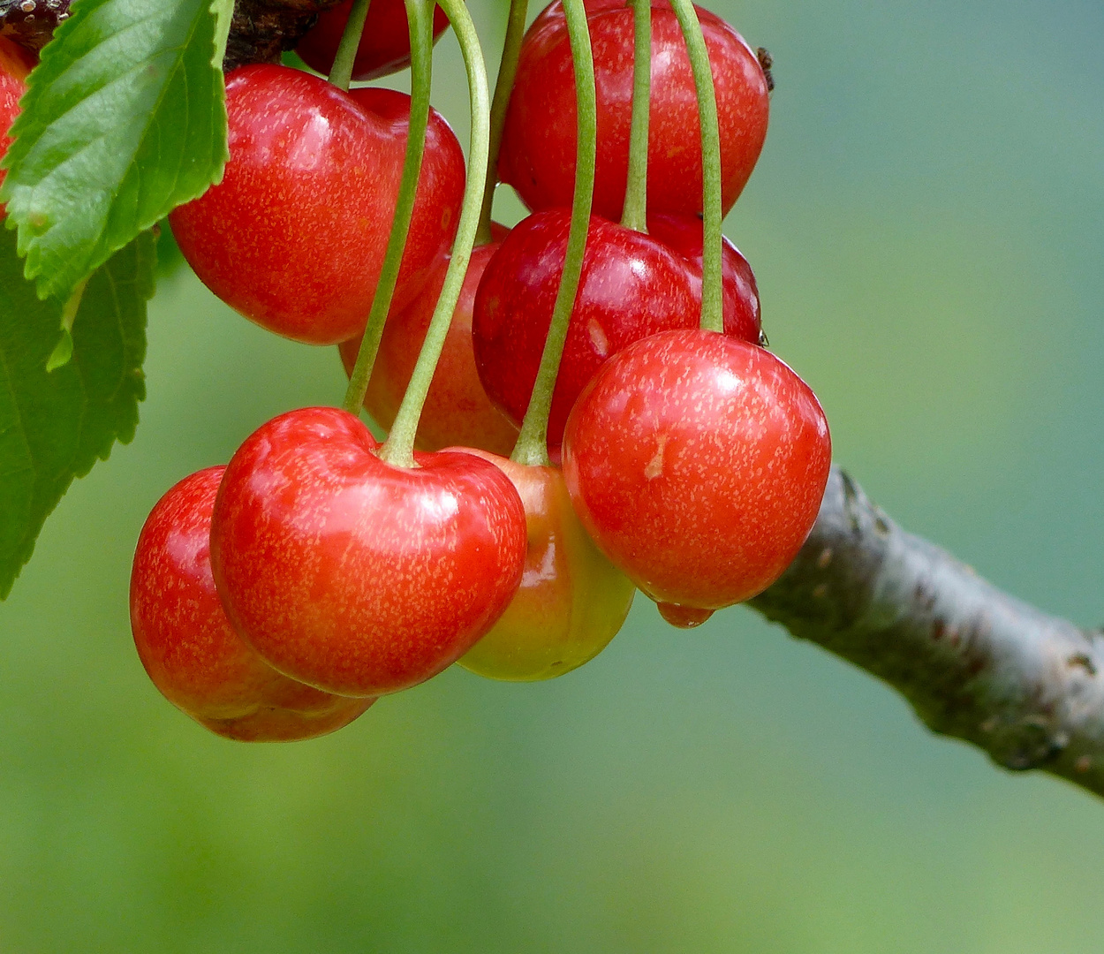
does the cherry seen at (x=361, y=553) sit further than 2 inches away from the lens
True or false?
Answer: True
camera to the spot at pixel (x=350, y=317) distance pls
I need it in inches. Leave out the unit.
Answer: 6.4
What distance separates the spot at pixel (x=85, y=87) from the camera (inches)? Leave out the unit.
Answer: 5.6
